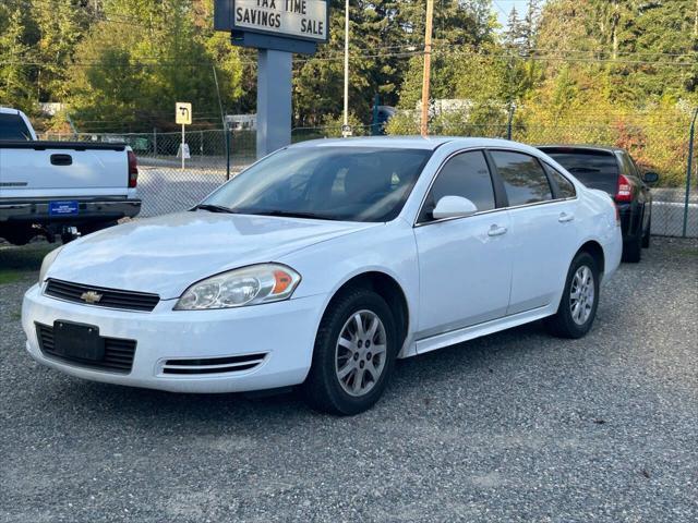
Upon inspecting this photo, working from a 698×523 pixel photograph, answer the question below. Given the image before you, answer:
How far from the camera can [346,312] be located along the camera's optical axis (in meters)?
4.59

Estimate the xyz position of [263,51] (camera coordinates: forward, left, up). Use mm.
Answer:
(12641, 1309, 3210)

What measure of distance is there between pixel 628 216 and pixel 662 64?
51.0 metres

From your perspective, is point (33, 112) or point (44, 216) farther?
point (33, 112)

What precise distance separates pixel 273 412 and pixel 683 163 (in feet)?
68.6

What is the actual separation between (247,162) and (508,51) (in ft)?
112

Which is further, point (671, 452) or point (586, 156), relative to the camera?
point (586, 156)

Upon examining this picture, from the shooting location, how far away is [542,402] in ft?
16.8

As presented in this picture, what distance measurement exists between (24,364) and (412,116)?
2044 cm

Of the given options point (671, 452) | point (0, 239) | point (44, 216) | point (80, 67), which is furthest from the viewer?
point (80, 67)

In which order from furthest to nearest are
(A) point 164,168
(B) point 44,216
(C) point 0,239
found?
(A) point 164,168
(C) point 0,239
(B) point 44,216

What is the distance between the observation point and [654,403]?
17.0 feet

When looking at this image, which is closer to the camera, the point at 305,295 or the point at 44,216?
the point at 305,295

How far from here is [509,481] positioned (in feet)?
12.9

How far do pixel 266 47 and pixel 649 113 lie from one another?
55.5ft

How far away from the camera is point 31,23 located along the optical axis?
67.9 meters

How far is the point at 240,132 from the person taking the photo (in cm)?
4359

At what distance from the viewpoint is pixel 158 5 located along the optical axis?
64438 millimetres

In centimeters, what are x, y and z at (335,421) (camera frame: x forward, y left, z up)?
(467, 8, -90)

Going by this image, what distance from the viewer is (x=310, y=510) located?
3.56 meters

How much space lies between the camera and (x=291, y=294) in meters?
4.34

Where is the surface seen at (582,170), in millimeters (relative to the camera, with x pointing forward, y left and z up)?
(11062, -3130, 1218)

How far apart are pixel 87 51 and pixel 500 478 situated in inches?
2072
